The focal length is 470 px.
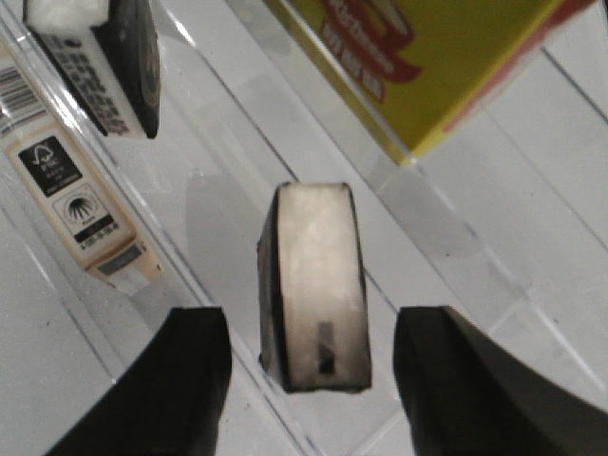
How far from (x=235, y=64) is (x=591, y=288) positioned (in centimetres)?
27.3

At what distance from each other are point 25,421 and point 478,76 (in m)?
0.256

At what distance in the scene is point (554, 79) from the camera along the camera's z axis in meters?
0.350

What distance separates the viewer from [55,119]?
0.187m

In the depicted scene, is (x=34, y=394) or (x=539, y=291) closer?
(x=34, y=394)

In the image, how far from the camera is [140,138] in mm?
203

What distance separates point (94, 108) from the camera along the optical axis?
179 millimetres

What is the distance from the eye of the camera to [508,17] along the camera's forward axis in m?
0.081

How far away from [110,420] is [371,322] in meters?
0.212

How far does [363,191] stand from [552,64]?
0.187 m

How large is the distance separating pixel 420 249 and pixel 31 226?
0.739ft

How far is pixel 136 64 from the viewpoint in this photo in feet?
0.535

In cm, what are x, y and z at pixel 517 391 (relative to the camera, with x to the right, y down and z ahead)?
(3.6, 2.9, 7.8)

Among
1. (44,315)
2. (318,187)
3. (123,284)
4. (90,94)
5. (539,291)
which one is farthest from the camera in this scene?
(539,291)

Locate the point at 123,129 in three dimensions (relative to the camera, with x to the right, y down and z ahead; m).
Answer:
(-0.074, -0.036, 0.196)

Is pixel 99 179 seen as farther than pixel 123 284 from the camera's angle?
No

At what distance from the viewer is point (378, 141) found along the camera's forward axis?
5.79 inches

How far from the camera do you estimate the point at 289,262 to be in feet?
0.404

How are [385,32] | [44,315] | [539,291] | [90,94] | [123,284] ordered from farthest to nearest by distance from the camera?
[539,291] → [44,315] → [123,284] → [90,94] → [385,32]

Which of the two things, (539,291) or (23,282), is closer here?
(23,282)

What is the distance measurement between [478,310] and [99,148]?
0.245 m

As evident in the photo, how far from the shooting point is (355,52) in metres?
0.124

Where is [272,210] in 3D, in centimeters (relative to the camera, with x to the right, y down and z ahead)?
(-0.8, -0.2, 13.0)
